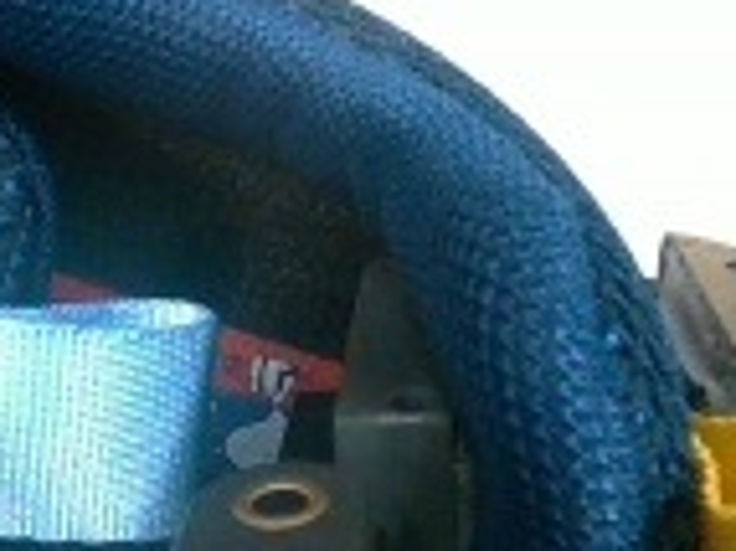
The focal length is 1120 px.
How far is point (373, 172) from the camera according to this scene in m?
0.092

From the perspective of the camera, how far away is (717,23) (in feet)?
0.535

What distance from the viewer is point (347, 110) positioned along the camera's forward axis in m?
0.094

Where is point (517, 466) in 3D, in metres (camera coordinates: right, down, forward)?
(0.010, 0.013, 0.074)

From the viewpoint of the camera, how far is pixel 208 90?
0.097 meters

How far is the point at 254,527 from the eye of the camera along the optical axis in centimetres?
7.4

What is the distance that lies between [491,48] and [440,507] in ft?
0.310

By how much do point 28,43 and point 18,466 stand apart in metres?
0.038

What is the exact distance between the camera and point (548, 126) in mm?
160

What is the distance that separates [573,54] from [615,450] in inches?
3.91

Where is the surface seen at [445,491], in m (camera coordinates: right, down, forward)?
(0.006, 0.015, 0.079)

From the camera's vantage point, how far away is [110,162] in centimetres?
11.7

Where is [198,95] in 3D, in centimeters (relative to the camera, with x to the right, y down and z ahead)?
(-1.4, -1.5, 9.8)

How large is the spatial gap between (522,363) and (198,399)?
0.053 metres

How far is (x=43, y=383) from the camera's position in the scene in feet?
0.347

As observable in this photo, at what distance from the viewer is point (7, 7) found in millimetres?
96
